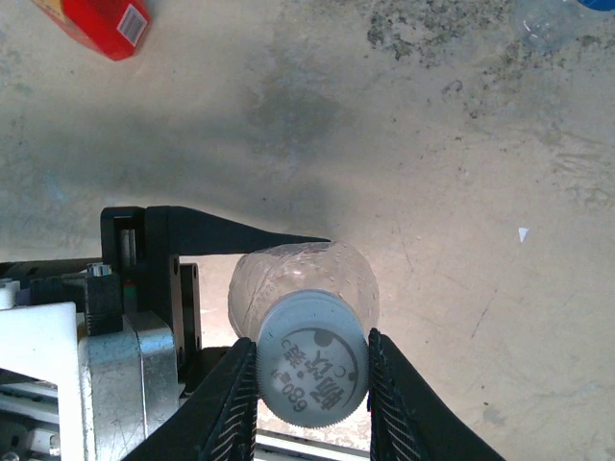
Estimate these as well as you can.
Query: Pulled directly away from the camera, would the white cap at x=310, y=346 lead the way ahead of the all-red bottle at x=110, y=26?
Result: no
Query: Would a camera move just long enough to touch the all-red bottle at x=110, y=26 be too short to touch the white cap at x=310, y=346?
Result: no
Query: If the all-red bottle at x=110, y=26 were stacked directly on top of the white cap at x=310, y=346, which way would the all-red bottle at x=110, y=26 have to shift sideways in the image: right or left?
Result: right
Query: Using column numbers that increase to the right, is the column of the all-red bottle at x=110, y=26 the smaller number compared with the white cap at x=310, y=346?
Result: yes
